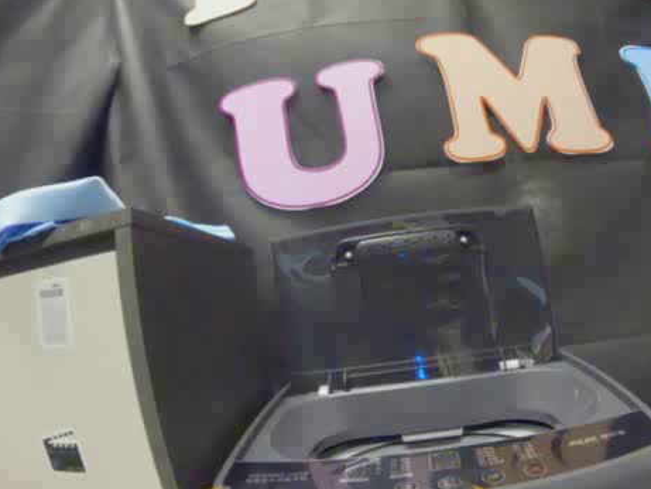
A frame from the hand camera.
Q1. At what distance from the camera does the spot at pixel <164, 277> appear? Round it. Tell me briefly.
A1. Estimated at 35 cm.

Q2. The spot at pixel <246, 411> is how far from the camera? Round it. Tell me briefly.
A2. Depth: 46 cm.

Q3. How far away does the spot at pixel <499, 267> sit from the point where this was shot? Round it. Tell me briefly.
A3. Around 55 cm.

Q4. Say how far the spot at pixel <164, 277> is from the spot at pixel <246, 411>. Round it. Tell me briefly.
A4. approx 21 cm

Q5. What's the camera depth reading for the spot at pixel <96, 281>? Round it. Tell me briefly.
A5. Depth: 31 cm.

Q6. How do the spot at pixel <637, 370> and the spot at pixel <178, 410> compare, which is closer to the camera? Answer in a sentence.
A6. The spot at pixel <178, 410> is nearer the lens.

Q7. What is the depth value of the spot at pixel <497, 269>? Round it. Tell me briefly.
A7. Looks like 55 cm.

